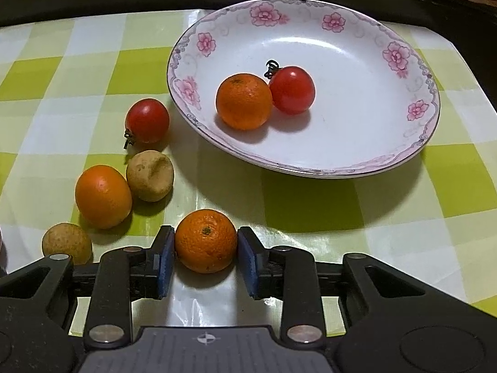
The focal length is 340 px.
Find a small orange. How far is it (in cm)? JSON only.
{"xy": [205, 241], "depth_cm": 13.7}
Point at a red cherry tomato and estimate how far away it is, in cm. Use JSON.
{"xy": [293, 87], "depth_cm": 20.1}
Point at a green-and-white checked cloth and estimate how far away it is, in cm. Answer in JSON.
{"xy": [0, 122], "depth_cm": 23.6}
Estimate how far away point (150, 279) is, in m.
0.095
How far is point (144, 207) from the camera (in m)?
0.189
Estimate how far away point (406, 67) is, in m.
0.216
